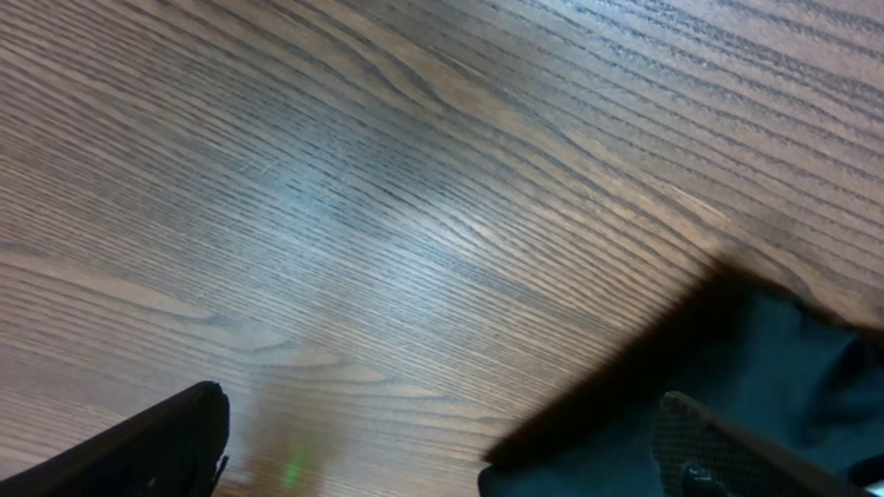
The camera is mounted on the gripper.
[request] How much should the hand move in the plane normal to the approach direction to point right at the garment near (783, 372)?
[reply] Right by 16.5 centimetres / down by 7.5 centimetres.
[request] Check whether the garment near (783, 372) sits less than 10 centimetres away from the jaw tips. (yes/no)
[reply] No.
